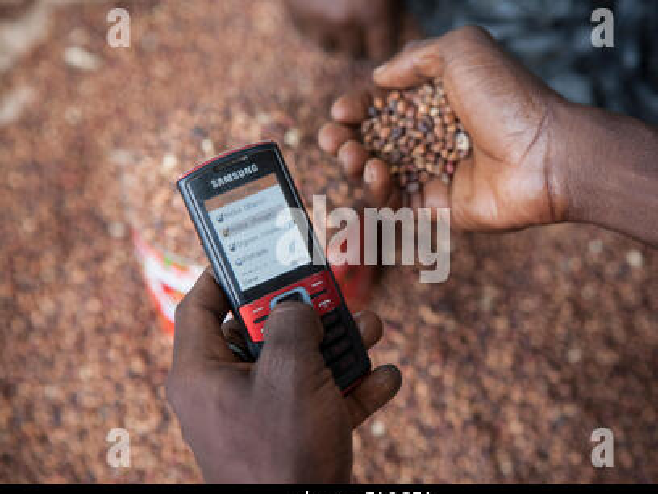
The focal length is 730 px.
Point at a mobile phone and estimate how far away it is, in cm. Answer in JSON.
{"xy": [268, 251], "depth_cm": 30.5}
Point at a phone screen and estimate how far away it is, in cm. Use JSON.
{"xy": [257, 231], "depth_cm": 30.5}
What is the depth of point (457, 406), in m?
0.394
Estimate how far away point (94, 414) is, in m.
0.396
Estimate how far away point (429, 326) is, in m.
0.411
